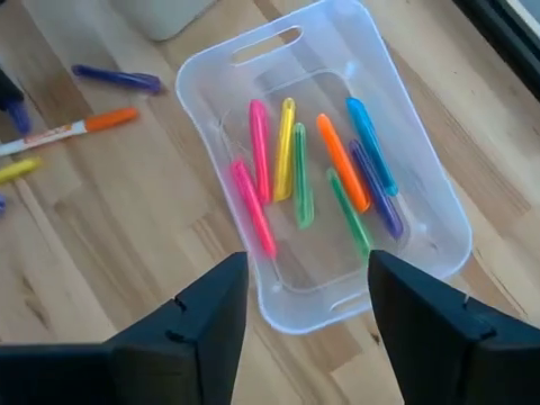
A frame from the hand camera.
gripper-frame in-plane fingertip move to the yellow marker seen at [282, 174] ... Left: 0.3 inches, down: 1.2 inches.
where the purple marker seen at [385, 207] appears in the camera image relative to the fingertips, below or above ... Above.
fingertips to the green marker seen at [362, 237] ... 7.9 inches.
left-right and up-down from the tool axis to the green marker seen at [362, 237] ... Right: 2.3 inches, down: 3.0 inches.
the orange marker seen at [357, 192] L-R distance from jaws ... Right: 2.1 inches.
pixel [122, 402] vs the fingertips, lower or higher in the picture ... Lower.
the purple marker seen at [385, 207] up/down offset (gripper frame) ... Down: 2.1 inches.
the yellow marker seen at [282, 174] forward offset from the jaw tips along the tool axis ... 7.8 inches.
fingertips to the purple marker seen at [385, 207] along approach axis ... 7.2 inches.
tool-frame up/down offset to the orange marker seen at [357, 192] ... Down: 1.6 inches.
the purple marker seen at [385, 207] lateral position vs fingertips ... Right: 3.0 inches.
